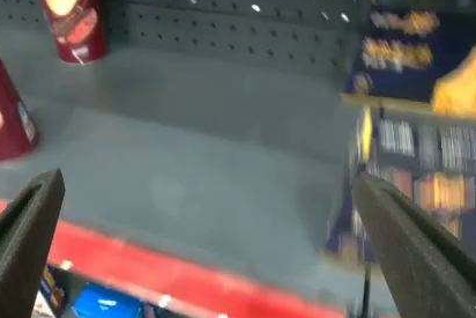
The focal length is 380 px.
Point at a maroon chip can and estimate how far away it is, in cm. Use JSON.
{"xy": [76, 15], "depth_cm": 45.7}
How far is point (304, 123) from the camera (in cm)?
40.6
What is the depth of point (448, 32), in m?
0.363
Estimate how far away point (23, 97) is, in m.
0.463
